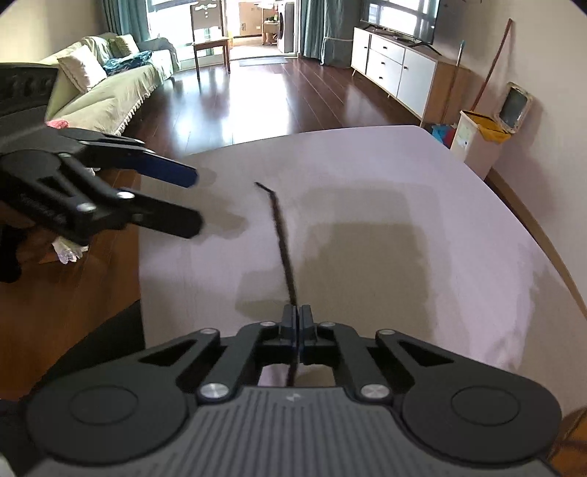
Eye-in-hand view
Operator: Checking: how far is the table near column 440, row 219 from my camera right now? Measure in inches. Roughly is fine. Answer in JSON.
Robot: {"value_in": 9}
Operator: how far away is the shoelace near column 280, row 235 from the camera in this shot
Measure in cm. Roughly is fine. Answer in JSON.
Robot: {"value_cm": 22}
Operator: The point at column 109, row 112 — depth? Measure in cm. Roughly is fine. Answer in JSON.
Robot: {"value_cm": 106}
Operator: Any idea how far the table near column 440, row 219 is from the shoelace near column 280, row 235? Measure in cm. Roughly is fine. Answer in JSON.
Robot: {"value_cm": 15}
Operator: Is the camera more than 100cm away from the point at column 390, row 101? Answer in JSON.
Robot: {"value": true}
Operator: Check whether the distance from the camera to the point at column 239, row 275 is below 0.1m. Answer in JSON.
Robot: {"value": false}
